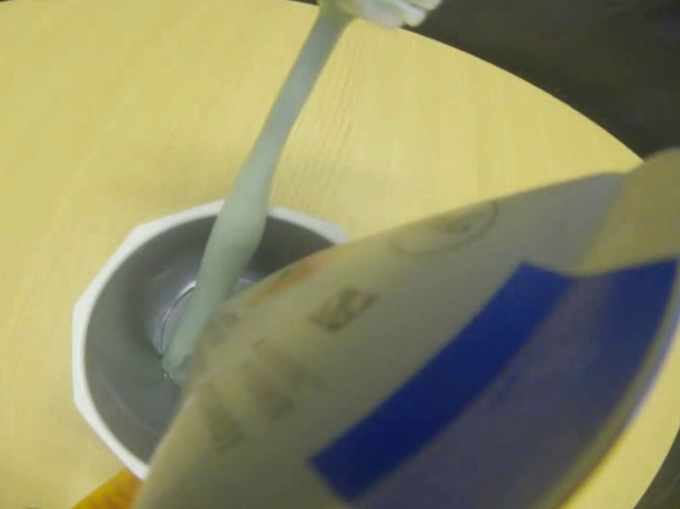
What's the spatial distance between the surface at (370, 219) and the surface at (141, 161) in meters? No need to be exact.
Answer: 0.15 metres
Work out how much farther the surface at (304, 10) lies from the camera than the surface at (20, 339) does. (in meters) No need to be exact.
Answer: 0.13 metres
Estimate depth: the surface at (1, 157). (in meters) No need to be exact.
Answer: 0.17 metres
Can you tell if the surface at (119, 309) is closer to the camera than the surface at (27, 341)?
Answer: Yes
What's the distance from my viewpoint to the surface at (370, 219) in meters? No need to be exact.
Answer: 0.23 metres
Estimate how far from the lens the surface at (141, 161) is. (in meters) No need to be exact.
Answer: 0.20 metres
